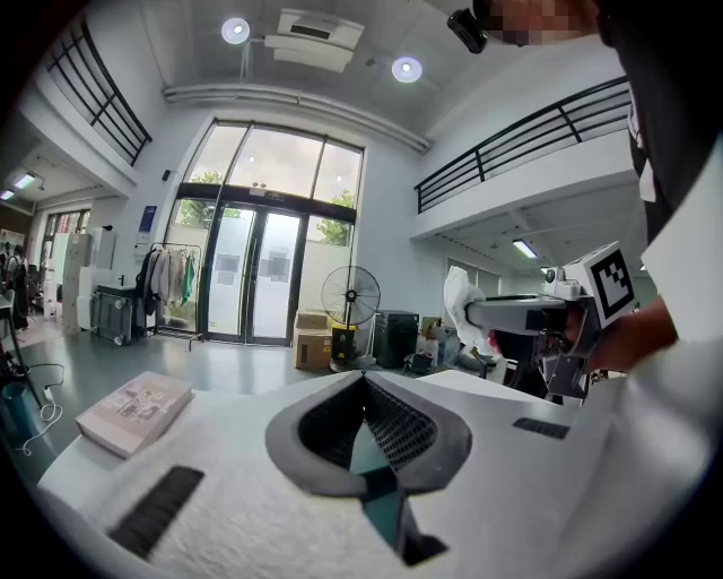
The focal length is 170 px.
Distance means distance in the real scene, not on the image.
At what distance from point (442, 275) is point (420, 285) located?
2.513 ft

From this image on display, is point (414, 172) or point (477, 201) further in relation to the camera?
point (414, 172)

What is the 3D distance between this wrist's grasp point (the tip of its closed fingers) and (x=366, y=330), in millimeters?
3023

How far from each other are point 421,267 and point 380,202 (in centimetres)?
169.8

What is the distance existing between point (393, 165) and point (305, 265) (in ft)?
10.16

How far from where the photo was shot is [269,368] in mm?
2026

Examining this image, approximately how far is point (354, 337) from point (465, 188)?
3.25 metres

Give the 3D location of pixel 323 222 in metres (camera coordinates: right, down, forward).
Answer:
(-0.744, -1.282, 3.207)

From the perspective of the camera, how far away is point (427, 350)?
2.85 metres

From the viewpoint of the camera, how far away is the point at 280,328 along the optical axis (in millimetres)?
2891

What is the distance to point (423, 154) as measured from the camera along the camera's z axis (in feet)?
11.99

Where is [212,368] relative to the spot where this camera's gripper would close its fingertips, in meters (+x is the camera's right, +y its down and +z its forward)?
(-1.881, 0.972, 1.520)

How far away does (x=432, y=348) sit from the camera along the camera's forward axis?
2.84 meters

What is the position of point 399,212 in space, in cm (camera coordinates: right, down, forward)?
(83.8, -165.9, 354.2)

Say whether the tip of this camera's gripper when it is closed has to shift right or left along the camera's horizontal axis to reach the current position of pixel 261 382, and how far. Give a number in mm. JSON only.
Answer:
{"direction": "left", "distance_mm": 1152}

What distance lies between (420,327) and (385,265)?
5.119 feet

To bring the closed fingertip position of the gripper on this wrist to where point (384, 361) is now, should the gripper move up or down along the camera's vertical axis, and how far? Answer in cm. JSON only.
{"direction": "down", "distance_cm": 111.9}

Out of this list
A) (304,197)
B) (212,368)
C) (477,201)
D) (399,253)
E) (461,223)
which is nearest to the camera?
(212,368)

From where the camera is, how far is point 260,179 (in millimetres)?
2695

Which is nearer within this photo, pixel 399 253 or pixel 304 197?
pixel 304 197

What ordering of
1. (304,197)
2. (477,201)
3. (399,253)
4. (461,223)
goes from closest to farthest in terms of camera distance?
1. (477,201)
2. (461,223)
3. (304,197)
4. (399,253)

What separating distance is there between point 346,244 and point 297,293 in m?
1.35

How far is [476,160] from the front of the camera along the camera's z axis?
218.0 cm

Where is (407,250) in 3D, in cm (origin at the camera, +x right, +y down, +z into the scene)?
(100.2, -80.1, 361.2)

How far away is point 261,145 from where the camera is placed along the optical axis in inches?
104.59

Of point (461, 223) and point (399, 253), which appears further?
point (399, 253)

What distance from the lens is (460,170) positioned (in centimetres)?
256.4
